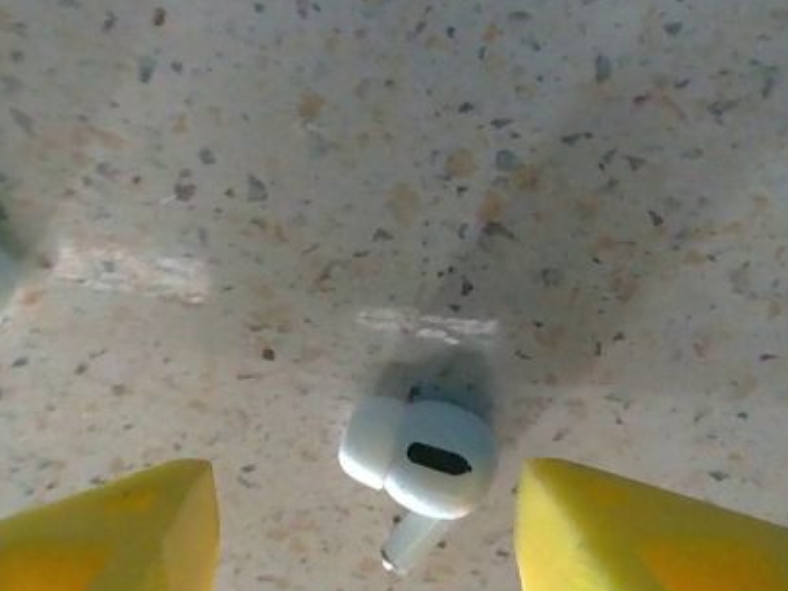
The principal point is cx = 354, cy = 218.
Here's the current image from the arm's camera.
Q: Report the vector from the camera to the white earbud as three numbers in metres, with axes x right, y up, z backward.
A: (0.009, -0.031, -0.099)
